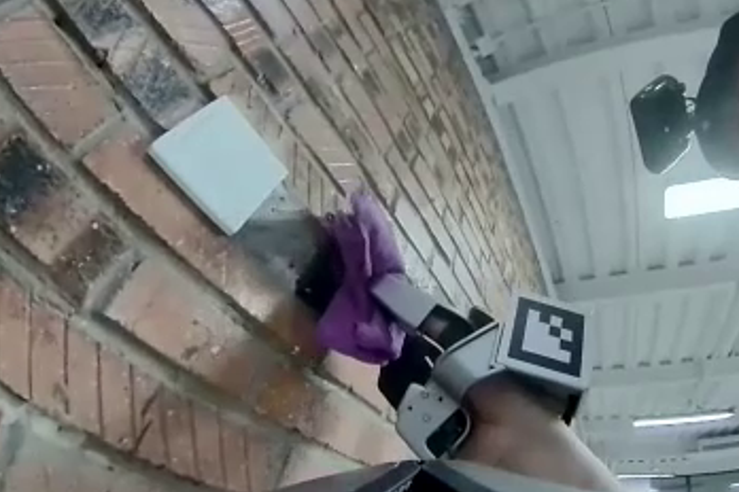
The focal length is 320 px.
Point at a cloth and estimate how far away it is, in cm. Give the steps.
Pixel: (355, 327)
Edges: (358, 359), (373, 201)
Apparent span = sqrt((373 - 358)^2 + (359 - 201)^2) = 159 px
True span ≈ 14.5 cm
Depth = focal length * true span / apparent span = 320 * 14.5 / 159 = 29.2 cm
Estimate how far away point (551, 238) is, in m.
1.75
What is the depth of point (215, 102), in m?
0.22
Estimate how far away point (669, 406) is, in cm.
237.2
